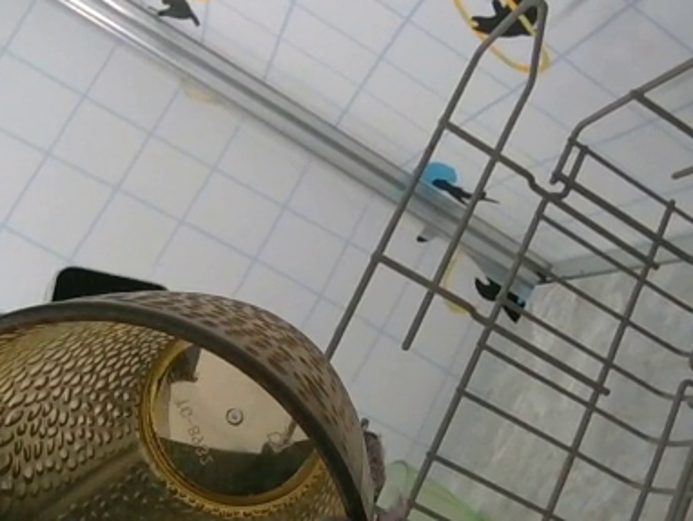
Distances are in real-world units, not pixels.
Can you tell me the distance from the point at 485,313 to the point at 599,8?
46.6cm

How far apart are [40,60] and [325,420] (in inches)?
29.98

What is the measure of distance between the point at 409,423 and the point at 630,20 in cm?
50.8

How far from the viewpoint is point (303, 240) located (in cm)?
79.5

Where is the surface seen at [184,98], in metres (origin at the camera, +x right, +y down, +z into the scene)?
(-0.176, -0.174, 0.778)

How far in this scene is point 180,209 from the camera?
76.5cm

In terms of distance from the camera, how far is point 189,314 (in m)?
0.094

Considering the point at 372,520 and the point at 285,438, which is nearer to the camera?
the point at 372,520

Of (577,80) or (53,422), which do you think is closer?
(53,422)

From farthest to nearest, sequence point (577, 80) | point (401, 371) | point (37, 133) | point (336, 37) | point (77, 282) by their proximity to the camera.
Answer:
point (401, 371) > point (37, 133) > point (336, 37) > point (577, 80) > point (77, 282)

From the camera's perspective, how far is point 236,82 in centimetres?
76.5

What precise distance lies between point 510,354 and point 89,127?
0.507 m

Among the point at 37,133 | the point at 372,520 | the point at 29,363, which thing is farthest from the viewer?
the point at 37,133

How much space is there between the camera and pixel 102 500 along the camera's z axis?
5.41 inches

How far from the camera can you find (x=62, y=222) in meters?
0.733

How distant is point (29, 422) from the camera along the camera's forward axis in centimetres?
12.2

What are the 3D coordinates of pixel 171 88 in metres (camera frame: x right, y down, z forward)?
(-0.189, -0.185, 0.775)

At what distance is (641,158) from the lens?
55.0 centimetres

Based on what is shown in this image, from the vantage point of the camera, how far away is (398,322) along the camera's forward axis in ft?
2.662

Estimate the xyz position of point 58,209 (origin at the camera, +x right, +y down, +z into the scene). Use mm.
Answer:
(-297, -52, 734)

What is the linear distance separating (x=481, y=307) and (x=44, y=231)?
1.610ft

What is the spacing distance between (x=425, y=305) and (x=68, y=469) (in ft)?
0.893

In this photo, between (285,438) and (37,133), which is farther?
(37,133)
